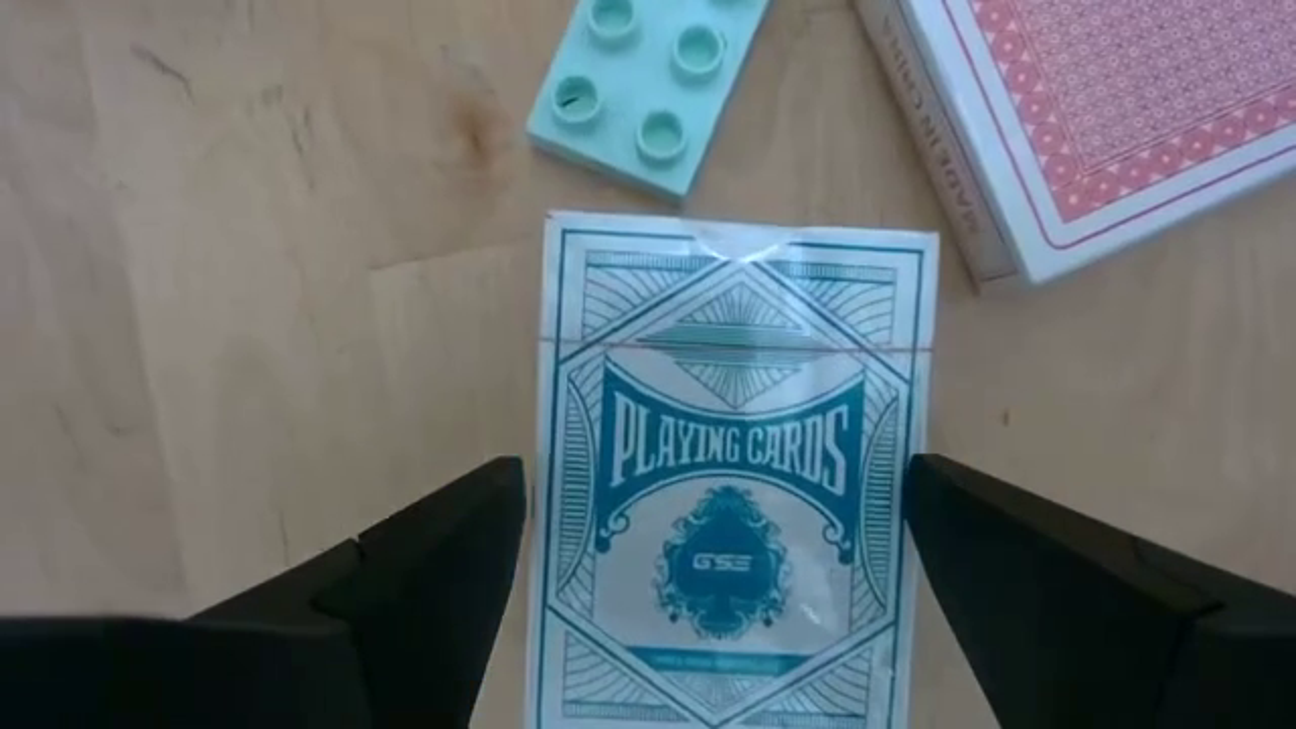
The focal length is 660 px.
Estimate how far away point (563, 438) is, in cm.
10.4
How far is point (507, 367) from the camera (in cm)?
12.3
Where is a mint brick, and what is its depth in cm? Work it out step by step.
Position in the image: (653, 82)
Edge pixels: (564, 35), (723, 103)
Span in pixels = √((723 - 564)² + (103 - 35)²) = 173 px
Physical span ≈ 3.0 cm
Depth = focal length · physical span / span in pixels = 660 · 3.0 / 173 = 11.4 cm
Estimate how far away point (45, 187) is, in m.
0.124
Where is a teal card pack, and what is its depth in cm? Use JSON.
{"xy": [730, 484], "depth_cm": 10.2}
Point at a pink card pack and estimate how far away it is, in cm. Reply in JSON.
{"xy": [1094, 112], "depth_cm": 10.8}
